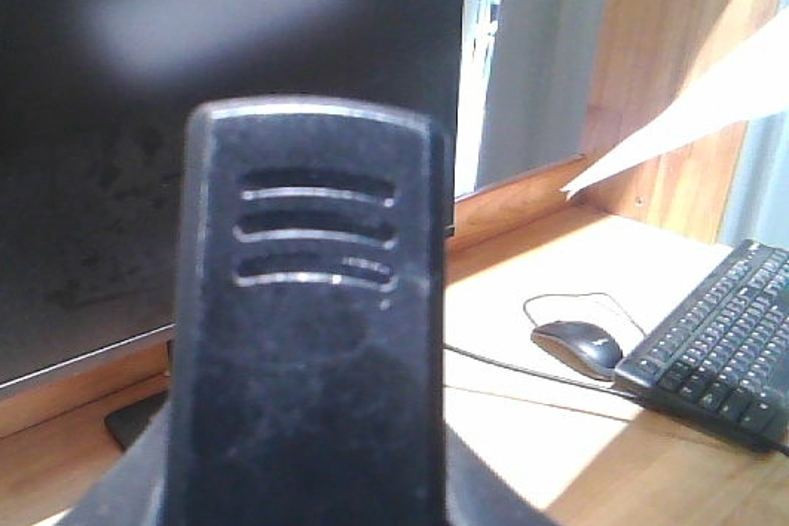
Prompt: Measure the width of the black mouse from the image.
1) 0.5 cm
2) 1.2 cm
3) 5.4 cm
4) 2.5 cm
Response: 3

Prompt: What's the camera depth reading for the black stapler?
1) 17.5 cm
2) 25.9 cm
3) 8.0 cm
4) 11.8 cm
Response: 3

Prompt: How far is the black stapler away from the keyboard?
1) 138.3 cm
2) 82.5 cm
Response: 2

